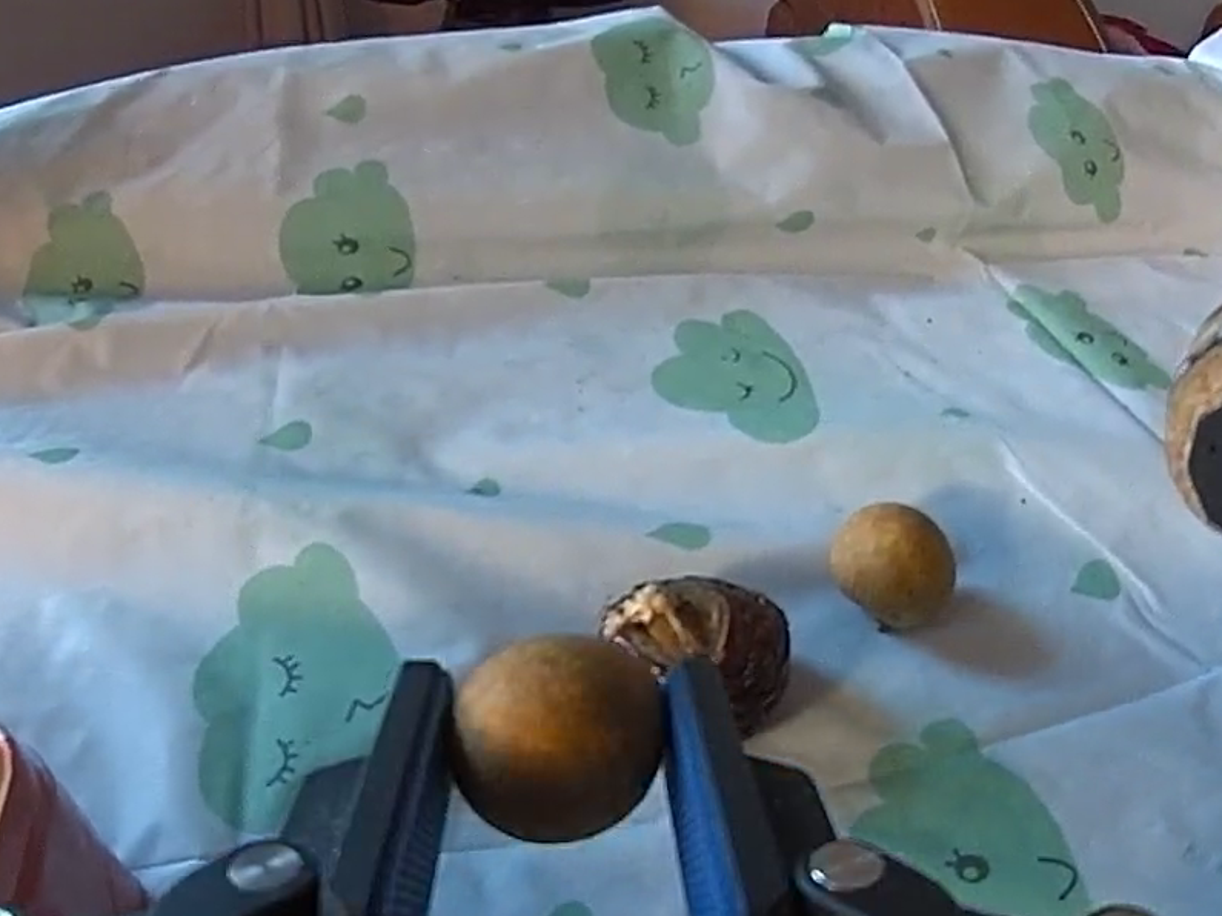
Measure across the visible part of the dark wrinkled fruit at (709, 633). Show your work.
True span ≈ 3.2 cm
Edges: (641, 584), (784, 688)
Span in the image = √((784 - 641)² + (688 - 584)²) = 177 px
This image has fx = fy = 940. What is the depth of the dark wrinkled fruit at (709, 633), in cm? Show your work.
Depth = focal length · true span / span in the image = 940 · 3.2 / 177 = 17.0 cm
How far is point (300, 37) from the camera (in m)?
2.03
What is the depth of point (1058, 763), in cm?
15.7
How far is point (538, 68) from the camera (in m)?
0.31
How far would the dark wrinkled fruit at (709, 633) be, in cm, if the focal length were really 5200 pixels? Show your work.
Depth = focal length · true span / span in the image = 5200 · 3.2 / 177 = 94.0 cm
